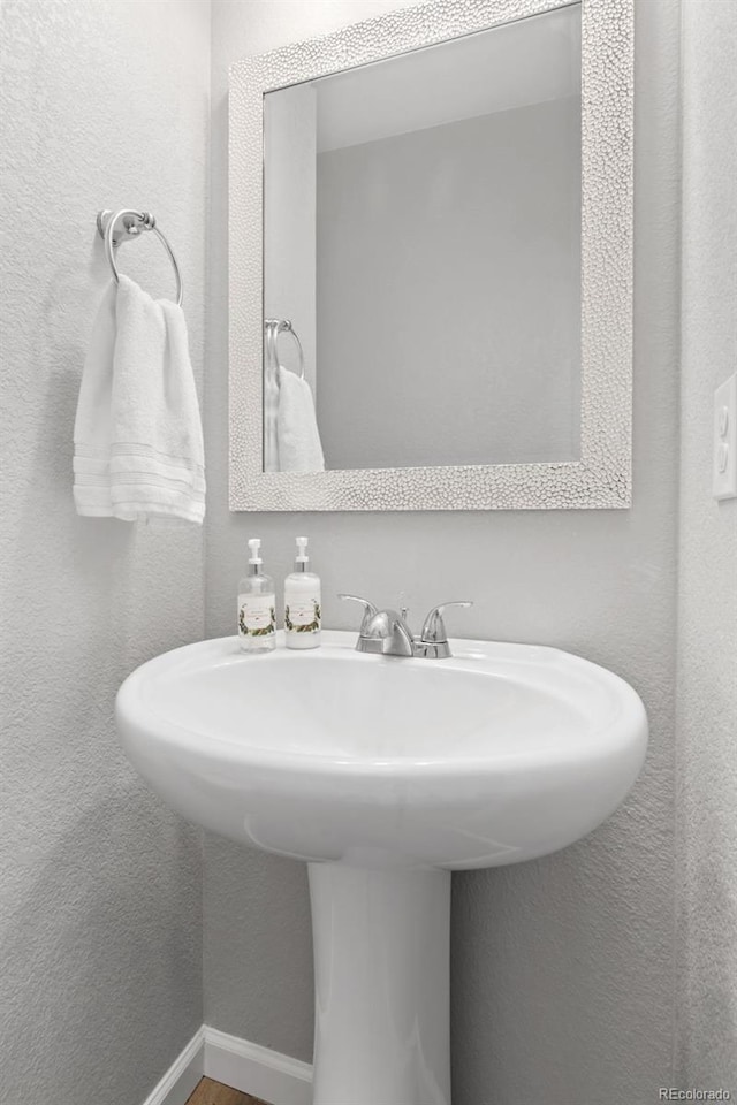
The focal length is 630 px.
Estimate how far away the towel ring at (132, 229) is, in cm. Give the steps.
Opposite edges: (146, 212), (180, 307)
Actual span ≈ 15.7 cm
Span in pixels = √((180 - 146)² + (307 - 212)²) = 101 px
Distance from the camera = focal length × actual span / span in pixels = 630 × 15.7 / 101 = 97.9 cm
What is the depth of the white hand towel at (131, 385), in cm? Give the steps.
Opposite edges: (125, 275), (125, 521)
Actual span ≈ 36.5 cm
Span in pixels = 521 - 275 = 246 px
Distance from the camera = focal length × actual span / span in pixels = 630 × 36.5 / 246 = 93.5 cm
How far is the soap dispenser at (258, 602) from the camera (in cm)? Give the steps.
Opposite edges: (255, 538), (258, 653)
Actual span ≈ 18.8 cm
Span in pixels = √((258 - 255)² + (653 - 538)²) = 115 px
Distance from the camera = focal length × actual span / span in pixels = 630 × 18.8 / 115 = 103.0 cm
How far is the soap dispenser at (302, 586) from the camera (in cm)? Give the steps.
Opposite edges: (303, 536), (302, 649)
Actual span ≈ 18.9 cm
Span in pixels = √((303 - 302)² + (649 - 536)²) = 113 px
Distance from the camera = focal length × actual span / span in pixels = 630 × 18.9 / 113 = 105.4 cm
